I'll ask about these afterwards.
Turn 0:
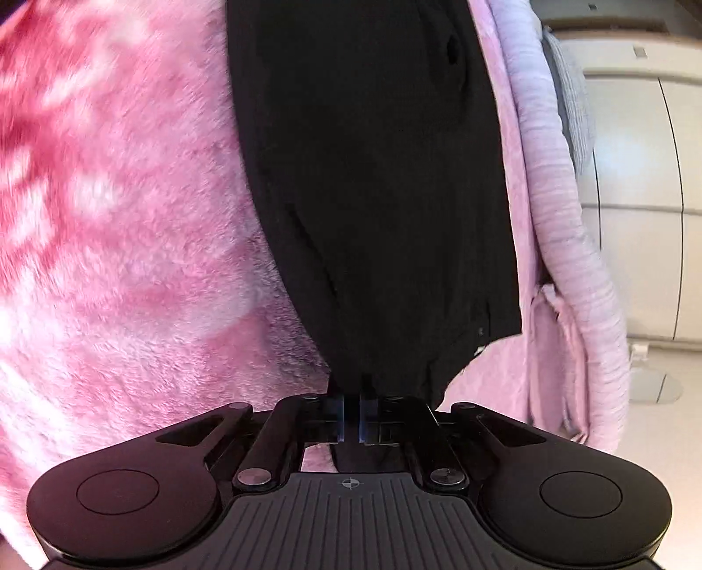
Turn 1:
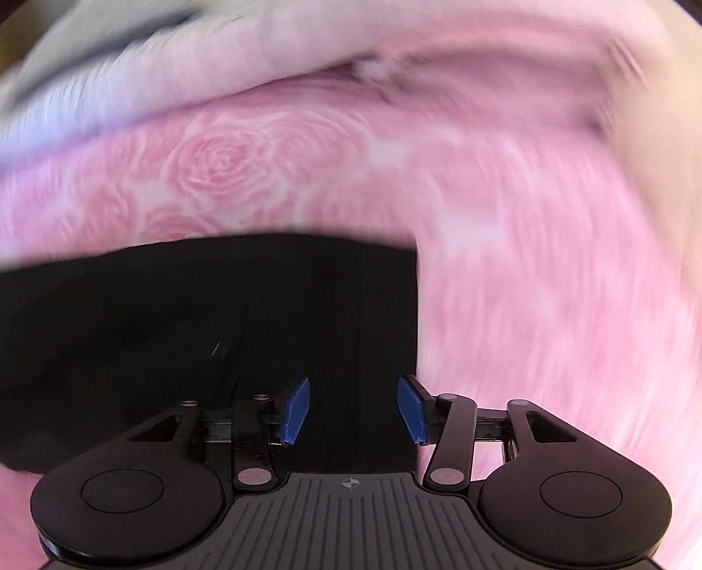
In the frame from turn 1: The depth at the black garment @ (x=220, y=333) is 211 mm.
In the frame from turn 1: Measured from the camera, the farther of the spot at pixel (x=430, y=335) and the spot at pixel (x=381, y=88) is the spot at pixel (x=381, y=88).
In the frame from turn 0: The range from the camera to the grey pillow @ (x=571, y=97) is 536 mm.
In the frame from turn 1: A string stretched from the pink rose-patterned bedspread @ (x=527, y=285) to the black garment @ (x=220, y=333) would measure 253 mm.
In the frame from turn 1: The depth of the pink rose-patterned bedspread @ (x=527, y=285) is 254 mm.
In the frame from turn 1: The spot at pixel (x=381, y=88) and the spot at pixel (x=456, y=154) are 137 mm apart.
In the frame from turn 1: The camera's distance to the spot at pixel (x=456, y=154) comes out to 318 mm.
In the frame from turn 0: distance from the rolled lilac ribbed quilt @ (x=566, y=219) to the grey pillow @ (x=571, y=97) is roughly 342 mm
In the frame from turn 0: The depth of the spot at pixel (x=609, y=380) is 515 mm.
